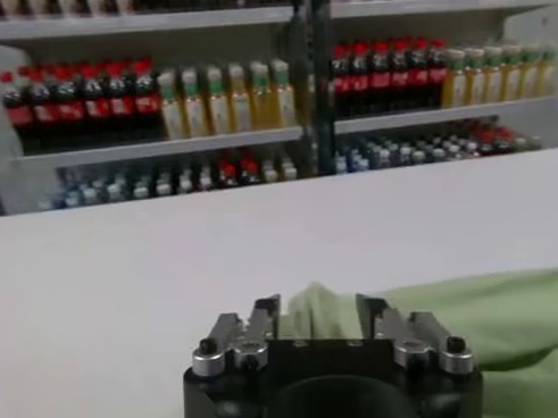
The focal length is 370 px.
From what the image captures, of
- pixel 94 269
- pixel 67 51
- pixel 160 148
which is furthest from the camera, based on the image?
pixel 67 51

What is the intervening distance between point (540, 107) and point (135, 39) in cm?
150.7

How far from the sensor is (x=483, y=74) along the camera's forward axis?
128.3 cm

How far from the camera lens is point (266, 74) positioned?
1.207m

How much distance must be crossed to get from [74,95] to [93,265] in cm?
92.0

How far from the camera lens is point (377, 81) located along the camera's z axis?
1.255 metres

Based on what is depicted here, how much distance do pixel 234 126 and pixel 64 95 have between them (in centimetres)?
49.9

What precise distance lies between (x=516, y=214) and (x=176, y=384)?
402mm

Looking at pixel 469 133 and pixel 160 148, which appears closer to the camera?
pixel 160 148

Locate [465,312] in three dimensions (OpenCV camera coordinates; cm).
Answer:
(14.5, 8.1, 28.1)

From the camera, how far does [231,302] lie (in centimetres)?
32.3

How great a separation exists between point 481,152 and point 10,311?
58.87 inches

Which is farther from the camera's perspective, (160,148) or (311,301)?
(160,148)

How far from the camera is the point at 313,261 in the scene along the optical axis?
369 mm

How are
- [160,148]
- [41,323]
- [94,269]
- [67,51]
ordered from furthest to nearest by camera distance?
[67,51]
[160,148]
[94,269]
[41,323]

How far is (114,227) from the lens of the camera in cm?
47.4

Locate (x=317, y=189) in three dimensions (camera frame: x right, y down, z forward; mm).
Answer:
(56, -28, 533)

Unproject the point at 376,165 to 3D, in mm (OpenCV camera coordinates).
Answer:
(360, -160, 1356)

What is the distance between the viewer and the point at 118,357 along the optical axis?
0.277m

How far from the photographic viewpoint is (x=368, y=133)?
1.558 meters

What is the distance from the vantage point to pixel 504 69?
1.293 metres

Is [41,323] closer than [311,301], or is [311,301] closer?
[311,301]

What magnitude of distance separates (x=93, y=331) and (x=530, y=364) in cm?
32.7
